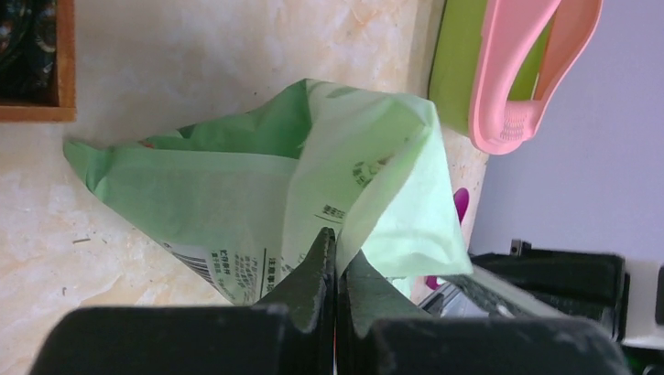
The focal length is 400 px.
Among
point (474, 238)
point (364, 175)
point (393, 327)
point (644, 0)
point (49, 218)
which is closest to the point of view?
point (393, 327)

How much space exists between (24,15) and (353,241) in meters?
0.151

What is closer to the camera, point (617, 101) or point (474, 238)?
point (617, 101)

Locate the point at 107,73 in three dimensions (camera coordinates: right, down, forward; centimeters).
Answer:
(-12.5, -6.4, 22.1)

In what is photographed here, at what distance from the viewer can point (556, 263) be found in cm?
29.6

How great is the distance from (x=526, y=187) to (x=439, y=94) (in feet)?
1.592

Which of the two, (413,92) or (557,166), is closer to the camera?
(413,92)

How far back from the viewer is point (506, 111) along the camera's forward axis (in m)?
0.553

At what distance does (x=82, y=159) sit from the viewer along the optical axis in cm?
21.5

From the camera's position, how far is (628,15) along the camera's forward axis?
2.355ft

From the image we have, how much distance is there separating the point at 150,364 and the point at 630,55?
0.941 m

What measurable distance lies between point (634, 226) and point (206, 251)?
34.60 inches

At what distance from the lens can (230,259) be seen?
198mm

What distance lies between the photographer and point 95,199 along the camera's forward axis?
0.233 m

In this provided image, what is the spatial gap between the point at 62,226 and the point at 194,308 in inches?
9.29

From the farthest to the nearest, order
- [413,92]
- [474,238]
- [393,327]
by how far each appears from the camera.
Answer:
[474,238]
[413,92]
[393,327]

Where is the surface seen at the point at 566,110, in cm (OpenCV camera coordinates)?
(48.6, -16.1, 80.8)

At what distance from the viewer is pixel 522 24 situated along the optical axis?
0.432 m

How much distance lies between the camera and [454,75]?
0.497 meters

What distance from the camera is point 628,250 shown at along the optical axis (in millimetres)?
787

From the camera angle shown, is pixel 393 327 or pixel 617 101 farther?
pixel 617 101

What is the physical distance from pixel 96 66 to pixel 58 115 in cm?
6.1

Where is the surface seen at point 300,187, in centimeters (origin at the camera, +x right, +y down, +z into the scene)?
(-1.2, 0.0, 15.6)
